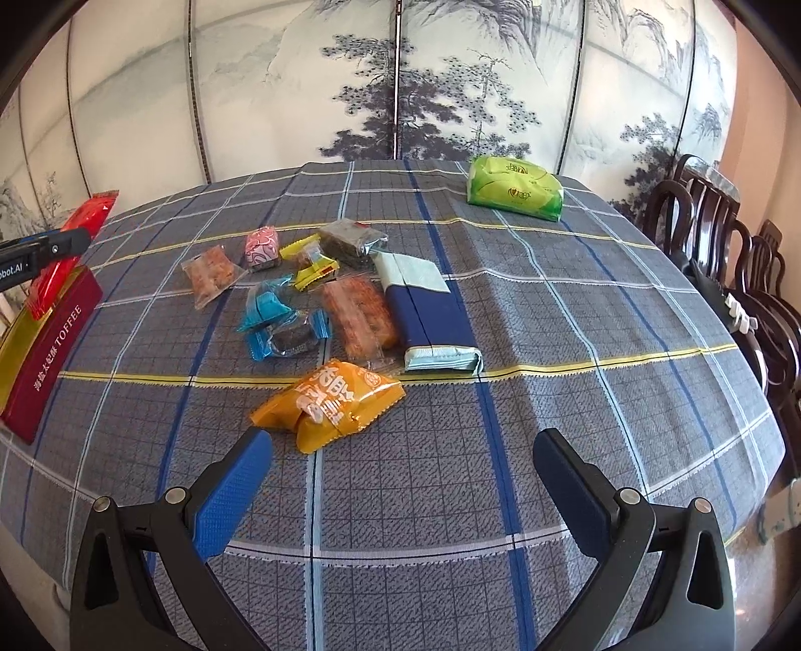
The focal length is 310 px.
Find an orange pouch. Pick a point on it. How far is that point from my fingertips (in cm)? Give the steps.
Where the fingertips would meet: at (404, 424), depth ≈ 12.9 cm
Orange pouch: at (331, 401), depth ≈ 14.8 cm
Forward = object depth − fingertip depth = 14.8 − 12.9 = 1.9 cm
Right of the fingertips ≈ -3.6 cm
Down from the fingertips ≈ -0.6 cm
Distance = √(forward² + right² + down²) = √(1.9² + (-3.6)² + (-0.6)²) = 4.1 cm
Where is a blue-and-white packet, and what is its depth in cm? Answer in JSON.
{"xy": [428, 305], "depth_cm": 21.4}
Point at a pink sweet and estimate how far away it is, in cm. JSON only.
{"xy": [262, 247], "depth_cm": 26.8}
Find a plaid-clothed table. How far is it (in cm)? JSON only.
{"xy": [551, 350], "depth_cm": 21.7}
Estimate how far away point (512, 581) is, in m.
0.11
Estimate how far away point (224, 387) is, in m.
0.19
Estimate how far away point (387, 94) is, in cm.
53.5
